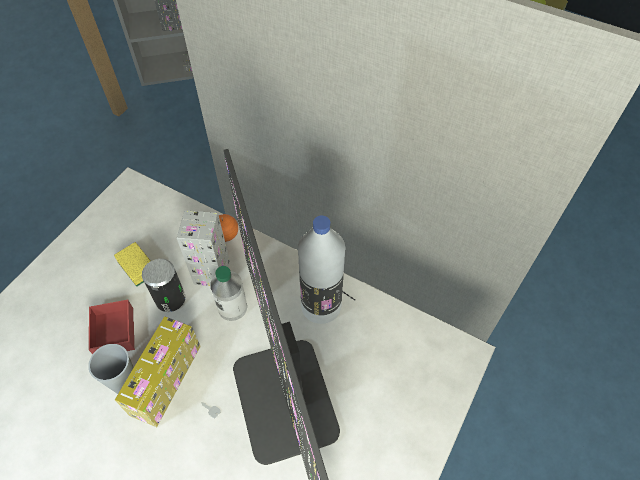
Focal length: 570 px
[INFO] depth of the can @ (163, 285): 113.7 cm.
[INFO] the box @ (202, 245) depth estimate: 113.0 cm.
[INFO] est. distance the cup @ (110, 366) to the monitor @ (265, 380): 30.6 cm.
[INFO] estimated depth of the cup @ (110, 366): 111.9 cm.
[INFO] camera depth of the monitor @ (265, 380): 113.7 cm.
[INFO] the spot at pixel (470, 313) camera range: 174.1 cm.
